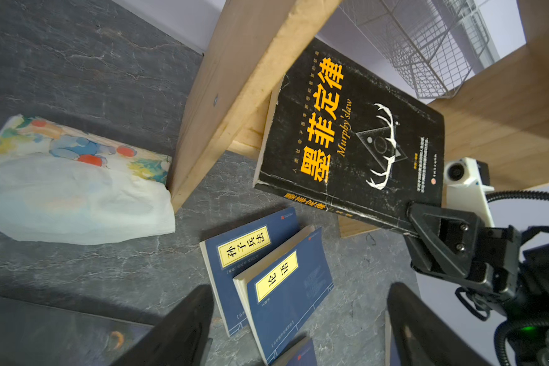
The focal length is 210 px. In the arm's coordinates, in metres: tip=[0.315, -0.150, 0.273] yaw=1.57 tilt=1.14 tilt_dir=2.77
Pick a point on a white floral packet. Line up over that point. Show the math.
White floral packet: at (76, 182)
Where the gripper would land: (165, 310)
Offset right in the image: about -0.122 m
Offset up in the image: about 0.100 m
Image right, in the arm's axes = (cos(yaw), sin(yaw)) = (cos(1.57), sin(1.57)) = (0.001, 1.000)
Image up, in the arm's axes = (-sin(yaw), cos(yaw)) = (-1.000, 0.001)
Move = offset right * image right + offset up * image up = -0.122 * (0.001, 1.000) + 0.100 * (-1.000, 0.001) = (-0.100, -0.122) m
Target = tip + move = (0.315, -0.150) + (-0.100, -0.122) = (0.215, -0.272) m
Distance to move = sqrt((-0.100)^2 + (-0.122)^2) = 0.158 m
Lined up already (within 0.02 m)? 0.158 >= 0.02, so no
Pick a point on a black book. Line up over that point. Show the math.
Black book: at (349, 133)
Where the gripper would land: (165, 310)
Offset right in the image: about 0.066 m
Offset up in the image: about 0.130 m
Image right, in the arm's axes = (cos(yaw), sin(yaw)) = (cos(1.57), sin(1.57)) = (0.001, 1.000)
Image up, in the arm's axes = (-sin(yaw), cos(yaw)) = (-1.000, 0.001)
Move = offset right * image right + offset up * image up = 0.066 * (0.001, 1.000) + 0.130 * (-1.000, 0.001) = (-0.130, 0.066) m
Target = tip + move = (0.315, -0.150) + (-0.130, 0.066) = (0.185, -0.084) m
Distance to move = sqrt((-0.130)^2 + 0.066^2) = 0.146 m
Lined up already (within 0.02 m)? 0.146 >= 0.02, so no
